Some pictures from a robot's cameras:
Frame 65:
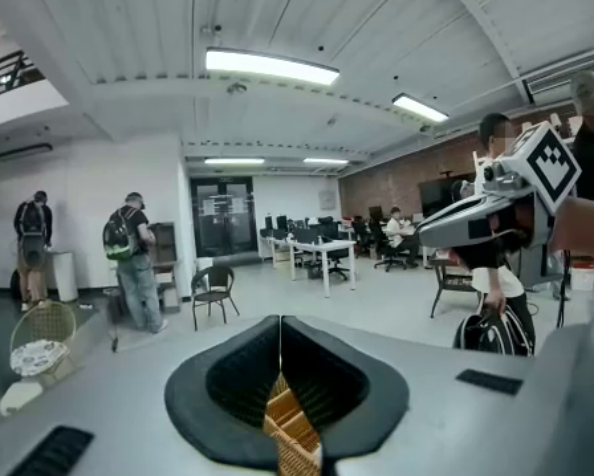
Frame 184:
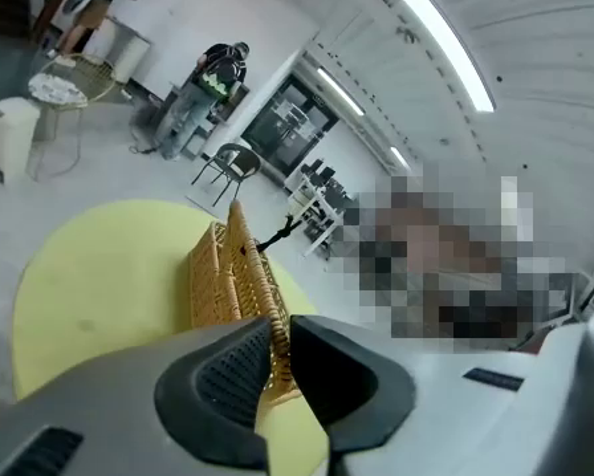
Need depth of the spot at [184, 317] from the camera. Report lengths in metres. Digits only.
0.29
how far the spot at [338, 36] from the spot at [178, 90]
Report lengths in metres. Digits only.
2.57
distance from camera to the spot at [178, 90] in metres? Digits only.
1.98
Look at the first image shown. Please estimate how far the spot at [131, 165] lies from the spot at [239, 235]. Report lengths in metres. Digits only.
3.47
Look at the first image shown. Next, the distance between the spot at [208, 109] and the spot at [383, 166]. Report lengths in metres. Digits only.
4.50
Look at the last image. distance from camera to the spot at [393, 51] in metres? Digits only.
1.83
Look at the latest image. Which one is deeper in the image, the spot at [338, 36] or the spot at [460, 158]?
spot at [460, 158]
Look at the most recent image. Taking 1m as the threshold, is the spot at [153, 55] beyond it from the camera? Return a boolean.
True
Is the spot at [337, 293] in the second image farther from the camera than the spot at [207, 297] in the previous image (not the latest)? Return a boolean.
True
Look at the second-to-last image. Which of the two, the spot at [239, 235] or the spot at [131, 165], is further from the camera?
spot at [239, 235]
